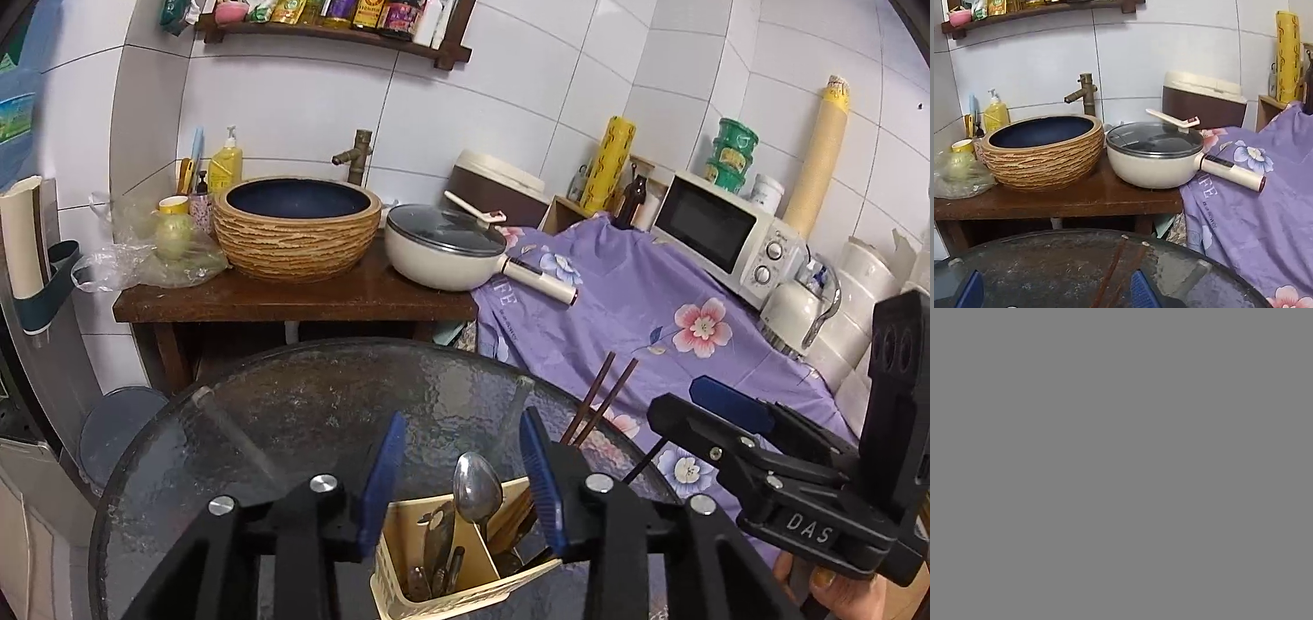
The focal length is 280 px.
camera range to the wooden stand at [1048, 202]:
71.5cm.
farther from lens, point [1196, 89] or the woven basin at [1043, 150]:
Point [1196, 89].
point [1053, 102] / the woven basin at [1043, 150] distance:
44.3cm.
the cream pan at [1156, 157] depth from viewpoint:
69.4cm.
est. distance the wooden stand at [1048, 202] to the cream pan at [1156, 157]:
31.0cm.
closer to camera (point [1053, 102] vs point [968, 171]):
Point [968, 171].
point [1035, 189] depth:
74.7cm.
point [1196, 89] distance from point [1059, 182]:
52.5cm.
